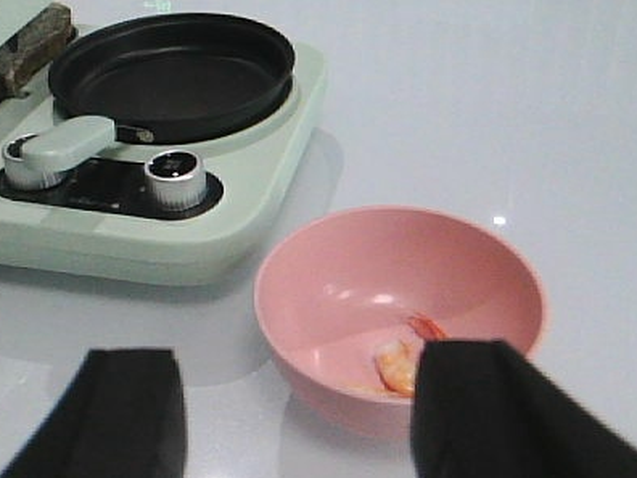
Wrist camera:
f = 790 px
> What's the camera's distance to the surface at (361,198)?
In this image, the depth of the surface at (361,198) is roughly 0.530m.
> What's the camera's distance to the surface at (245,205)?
In this image, the depth of the surface at (245,205) is roughly 0.423m.
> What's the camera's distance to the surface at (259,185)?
In this image, the depth of the surface at (259,185) is roughly 0.437m.
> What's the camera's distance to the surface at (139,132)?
In this image, the depth of the surface at (139,132) is roughly 0.467m.
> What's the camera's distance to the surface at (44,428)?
In this image, the depth of the surface at (44,428) is roughly 0.092m.
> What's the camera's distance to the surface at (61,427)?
In this image, the depth of the surface at (61,427) is roughly 0.092m.
